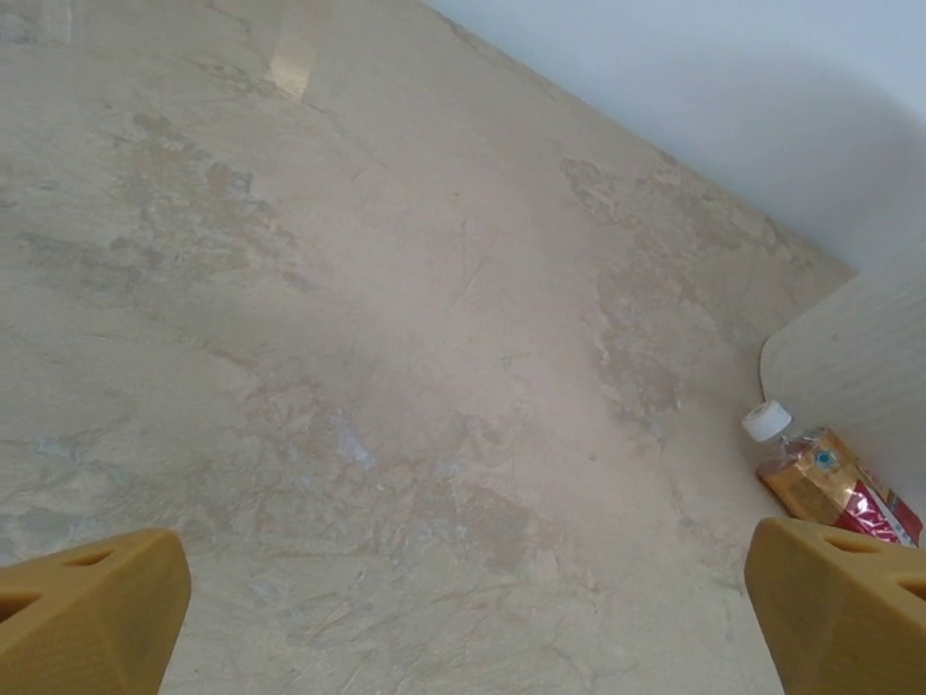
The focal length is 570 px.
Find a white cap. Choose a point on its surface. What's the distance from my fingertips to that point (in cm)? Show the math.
Where the fingertips would meet: pixel (462, 549), depth ≈ 9.4 cm
White cap: pixel (767, 420), depth ≈ 40.7 cm
Ahead = object depth − fingertip depth = 40.7 − 9.4 = 31.3 cm
Right of the fingertips ≈ 22.5 cm
Down from the fingertips ≈ 2.2 cm
Straight-line distance = √(ahead² + right² + down²) = √(31.3² + 22.5² + 2.2²) = 38.6 cm
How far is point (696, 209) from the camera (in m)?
0.619
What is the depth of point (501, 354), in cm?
36.6
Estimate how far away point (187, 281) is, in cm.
28.7
